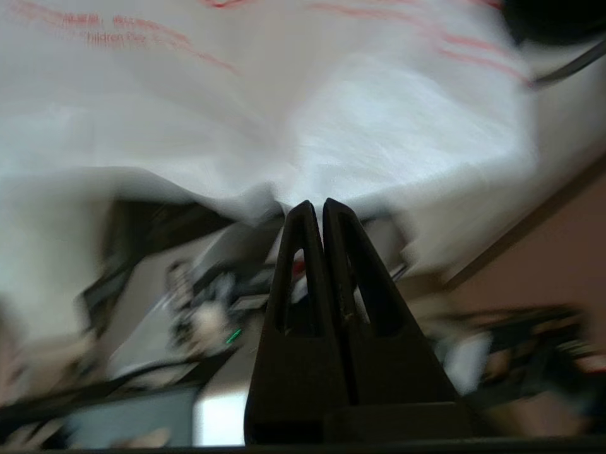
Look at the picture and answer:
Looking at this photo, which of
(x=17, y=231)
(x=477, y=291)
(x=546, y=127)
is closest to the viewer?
(x=17, y=231)

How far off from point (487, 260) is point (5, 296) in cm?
132.3

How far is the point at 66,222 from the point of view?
0.765 m

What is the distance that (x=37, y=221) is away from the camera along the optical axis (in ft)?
2.429

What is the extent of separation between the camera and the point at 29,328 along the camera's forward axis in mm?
966

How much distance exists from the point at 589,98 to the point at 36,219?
1190mm

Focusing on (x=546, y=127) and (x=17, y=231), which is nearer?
(x=17, y=231)

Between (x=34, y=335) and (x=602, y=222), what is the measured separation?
1504 millimetres

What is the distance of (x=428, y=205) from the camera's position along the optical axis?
3.282 feet

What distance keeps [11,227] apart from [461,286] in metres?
1.269

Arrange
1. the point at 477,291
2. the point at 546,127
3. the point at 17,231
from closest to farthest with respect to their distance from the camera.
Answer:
the point at 17,231
the point at 546,127
the point at 477,291

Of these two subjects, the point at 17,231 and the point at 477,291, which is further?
the point at 477,291

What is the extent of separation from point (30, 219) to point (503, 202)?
3.595 feet

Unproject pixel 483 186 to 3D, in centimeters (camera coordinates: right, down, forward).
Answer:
(43.9, -9.8, 103.1)

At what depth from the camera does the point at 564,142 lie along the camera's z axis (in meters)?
1.043

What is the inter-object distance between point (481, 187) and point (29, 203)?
0.972m

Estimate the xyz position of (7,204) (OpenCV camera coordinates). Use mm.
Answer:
(-510, -39, 687)

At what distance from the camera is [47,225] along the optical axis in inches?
29.81

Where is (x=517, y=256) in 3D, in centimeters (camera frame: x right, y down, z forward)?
(65.6, 9.0, 129.1)

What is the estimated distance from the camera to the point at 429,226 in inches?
42.60

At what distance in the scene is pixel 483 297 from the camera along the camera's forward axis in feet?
4.427

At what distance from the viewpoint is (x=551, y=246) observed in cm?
125.5
